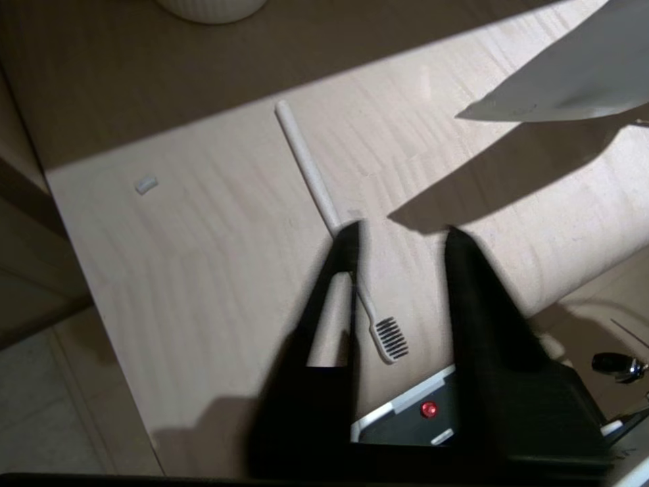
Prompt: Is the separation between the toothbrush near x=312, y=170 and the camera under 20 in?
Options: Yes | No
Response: Yes

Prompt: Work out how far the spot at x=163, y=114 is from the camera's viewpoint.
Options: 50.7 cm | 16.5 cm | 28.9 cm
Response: 28.9 cm

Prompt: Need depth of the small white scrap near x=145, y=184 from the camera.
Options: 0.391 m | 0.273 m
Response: 0.273 m

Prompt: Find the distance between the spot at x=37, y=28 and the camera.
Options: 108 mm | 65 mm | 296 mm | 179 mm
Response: 296 mm

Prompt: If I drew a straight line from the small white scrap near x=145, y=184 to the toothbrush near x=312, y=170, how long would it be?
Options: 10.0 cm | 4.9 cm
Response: 10.0 cm

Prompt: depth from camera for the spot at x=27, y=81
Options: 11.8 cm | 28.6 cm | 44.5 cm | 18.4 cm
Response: 28.6 cm

